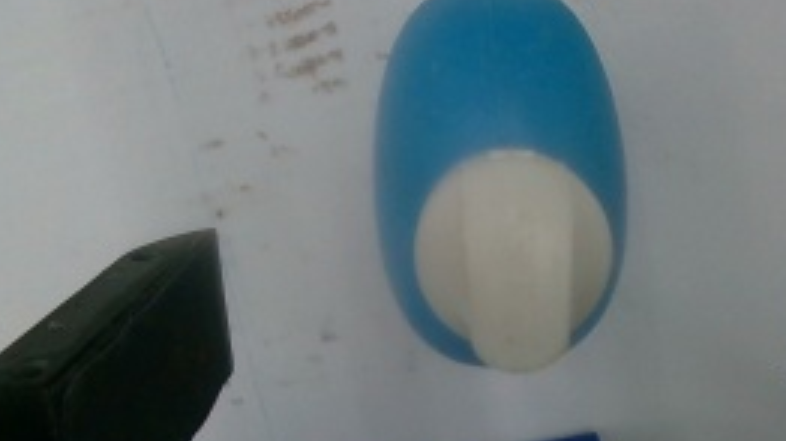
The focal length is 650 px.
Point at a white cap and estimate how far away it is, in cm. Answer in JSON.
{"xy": [511, 247], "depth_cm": 9.8}
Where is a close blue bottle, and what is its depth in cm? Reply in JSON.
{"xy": [499, 157], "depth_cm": 10.8}
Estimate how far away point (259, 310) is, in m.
0.301
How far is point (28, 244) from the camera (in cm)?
29.4
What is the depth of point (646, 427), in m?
0.316
